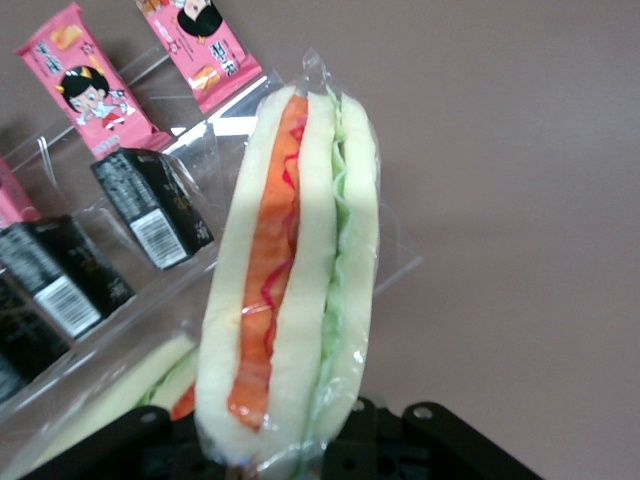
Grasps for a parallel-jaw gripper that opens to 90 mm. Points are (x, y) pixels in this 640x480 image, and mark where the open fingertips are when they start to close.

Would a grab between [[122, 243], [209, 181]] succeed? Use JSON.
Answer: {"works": true}

